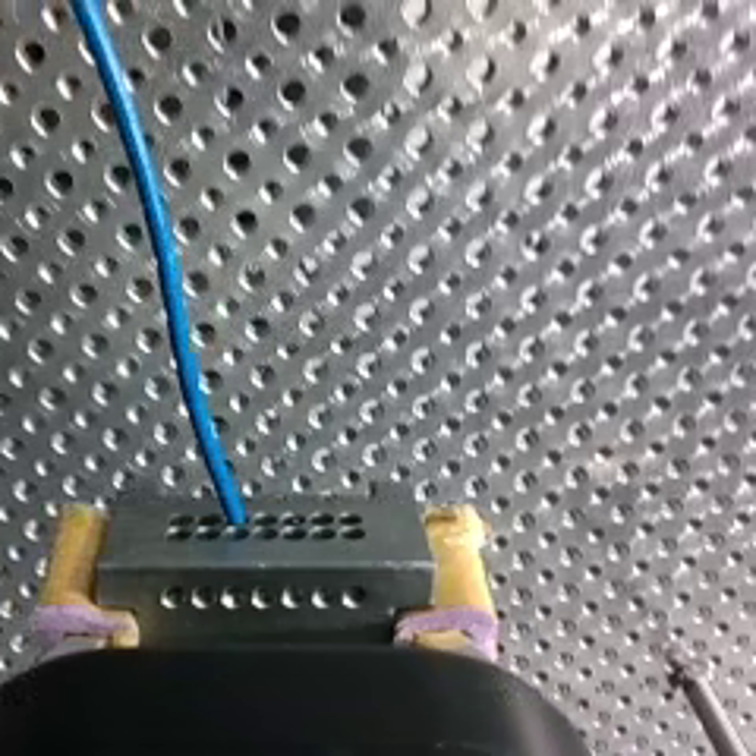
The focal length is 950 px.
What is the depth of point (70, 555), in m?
0.120
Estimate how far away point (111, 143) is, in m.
0.310
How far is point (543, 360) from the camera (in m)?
0.355
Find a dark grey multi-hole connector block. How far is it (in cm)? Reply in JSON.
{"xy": [303, 574], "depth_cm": 11.2}
